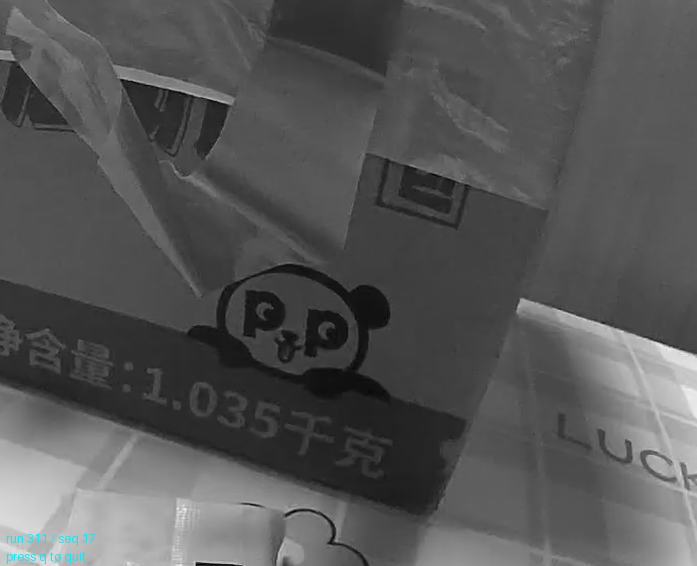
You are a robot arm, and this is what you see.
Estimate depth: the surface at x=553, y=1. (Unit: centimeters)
15.8 cm.
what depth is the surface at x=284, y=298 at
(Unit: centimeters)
19.4 cm.
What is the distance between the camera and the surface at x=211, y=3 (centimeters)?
16.8 cm.
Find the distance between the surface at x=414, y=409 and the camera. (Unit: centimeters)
20.0 cm.
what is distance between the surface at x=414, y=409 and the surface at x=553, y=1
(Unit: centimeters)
11.0 cm.
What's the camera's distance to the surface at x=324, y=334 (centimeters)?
19.6 cm.
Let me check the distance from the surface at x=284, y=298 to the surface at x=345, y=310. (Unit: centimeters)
1.6 cm.
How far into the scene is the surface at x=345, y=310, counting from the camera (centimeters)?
19.3 cm.
